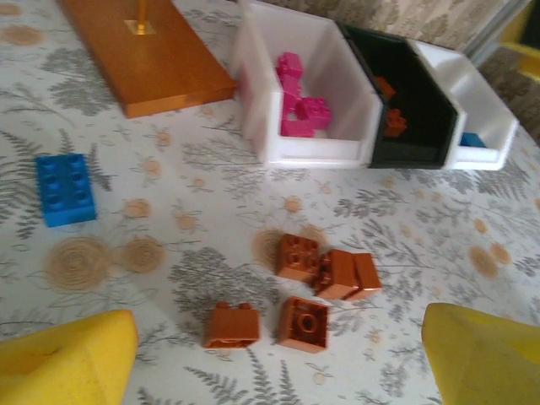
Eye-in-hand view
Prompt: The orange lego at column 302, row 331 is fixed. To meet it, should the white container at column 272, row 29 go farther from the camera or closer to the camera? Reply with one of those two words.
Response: Closer.

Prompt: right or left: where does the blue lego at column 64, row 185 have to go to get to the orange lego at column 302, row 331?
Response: Right.

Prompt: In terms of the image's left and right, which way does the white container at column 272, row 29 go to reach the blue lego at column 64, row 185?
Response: Left.

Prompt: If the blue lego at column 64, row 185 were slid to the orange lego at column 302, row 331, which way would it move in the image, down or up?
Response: Down.

